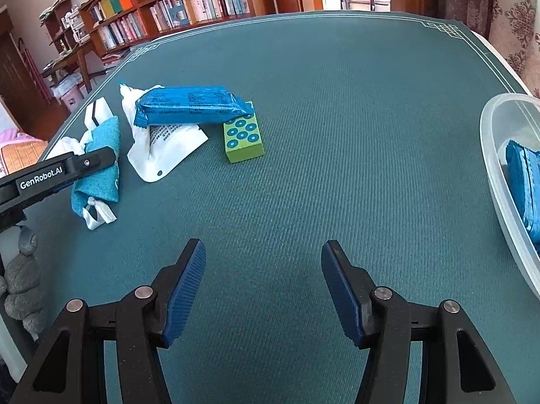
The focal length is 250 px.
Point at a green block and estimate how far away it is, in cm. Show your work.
Pixel: (242, 136)
Endpoints: (225, 142), (260, 134)
Size in the image = sqrt((260 - 225)**2 + (142 - 134)**2) = 36 px
Physical size ~ 2.9 cm
Distance from the camera = focal length * physical size / size in the image = 250 * 2.9 / 36 = 20.1 cm
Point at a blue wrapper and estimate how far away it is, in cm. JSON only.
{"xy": [188, 105], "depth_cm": 19.3}
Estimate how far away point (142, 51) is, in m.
0.490
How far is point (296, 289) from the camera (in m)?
0.132
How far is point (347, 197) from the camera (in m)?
0.160
